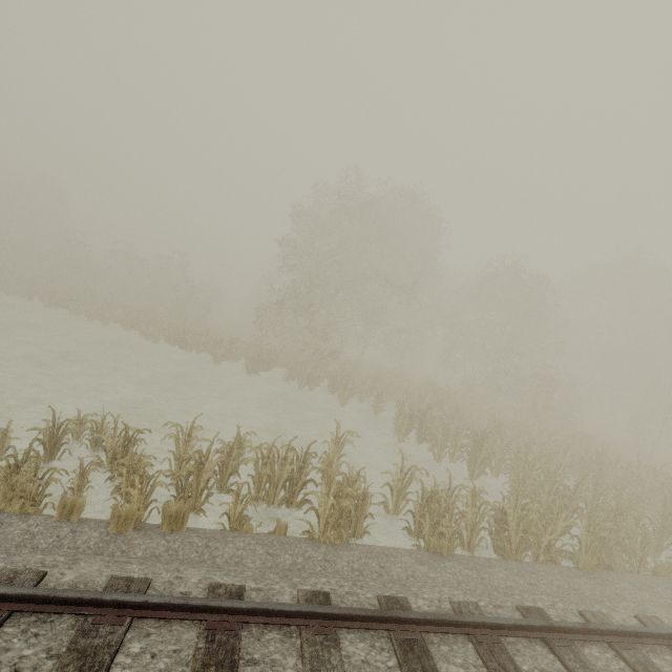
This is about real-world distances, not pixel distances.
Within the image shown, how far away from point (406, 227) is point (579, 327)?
22.9m

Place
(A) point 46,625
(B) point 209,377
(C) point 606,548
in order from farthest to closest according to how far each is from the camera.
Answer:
(B) point 209,377 > (C) point 606,548 > (A) point 46,625

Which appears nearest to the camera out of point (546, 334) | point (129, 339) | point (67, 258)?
point (129, 339)

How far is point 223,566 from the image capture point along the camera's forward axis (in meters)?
5.10

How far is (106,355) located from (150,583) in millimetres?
17638

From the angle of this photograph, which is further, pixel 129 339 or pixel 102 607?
pixel 129 339

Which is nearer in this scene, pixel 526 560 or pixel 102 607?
pixel 102 607

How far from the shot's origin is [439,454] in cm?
1311

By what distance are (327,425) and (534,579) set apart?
9.58 metres

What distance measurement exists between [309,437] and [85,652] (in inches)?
398

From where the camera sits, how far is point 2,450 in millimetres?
7332

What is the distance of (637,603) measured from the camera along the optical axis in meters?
6.49

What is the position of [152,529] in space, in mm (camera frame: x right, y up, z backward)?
(-3042, -3216, -5578)

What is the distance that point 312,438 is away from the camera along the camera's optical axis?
13375mm

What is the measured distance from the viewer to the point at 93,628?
12.0 ft

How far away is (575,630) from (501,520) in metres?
3.43

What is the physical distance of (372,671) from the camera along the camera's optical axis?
3975 mm

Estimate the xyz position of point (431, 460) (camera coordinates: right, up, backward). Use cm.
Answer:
(390, -510, -1378)

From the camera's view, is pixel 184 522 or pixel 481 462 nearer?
pixel 184 522

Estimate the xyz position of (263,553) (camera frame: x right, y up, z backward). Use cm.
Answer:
(-121, -363, -559)

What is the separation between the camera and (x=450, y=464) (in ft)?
44.5

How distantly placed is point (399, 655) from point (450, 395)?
57.0ft
